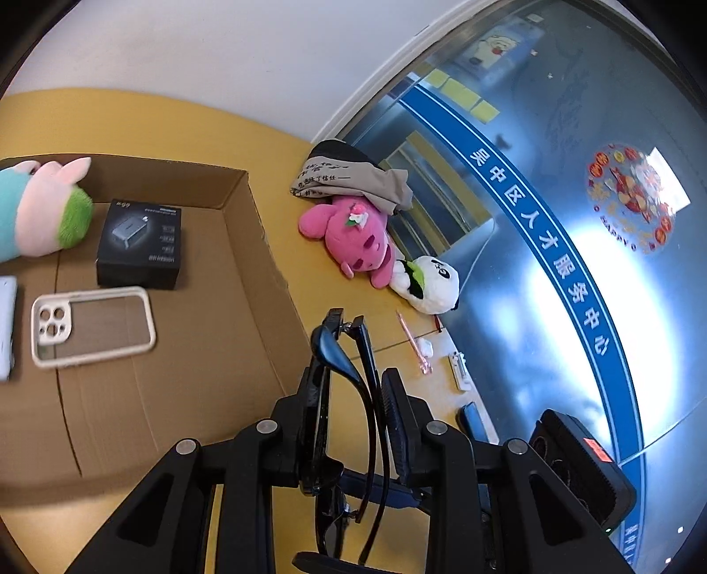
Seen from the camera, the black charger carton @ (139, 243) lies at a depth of 224 mm.
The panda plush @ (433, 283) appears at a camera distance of 622 mm.
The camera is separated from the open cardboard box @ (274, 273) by 313 mm.
